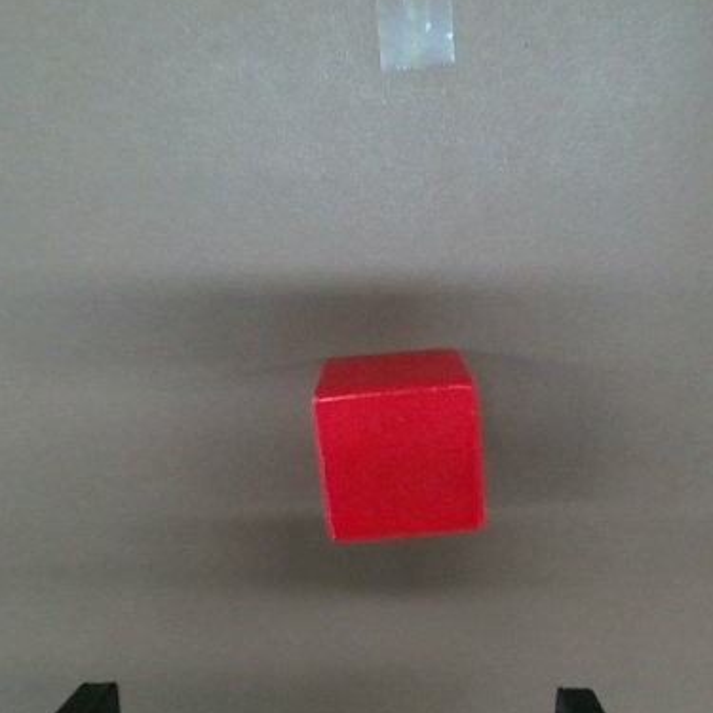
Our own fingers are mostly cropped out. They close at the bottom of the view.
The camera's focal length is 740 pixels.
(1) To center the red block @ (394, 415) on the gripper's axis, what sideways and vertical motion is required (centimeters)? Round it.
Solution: 1 cm to the right, then 6 cm up.
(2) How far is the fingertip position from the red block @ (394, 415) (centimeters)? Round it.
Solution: About 9 cm.
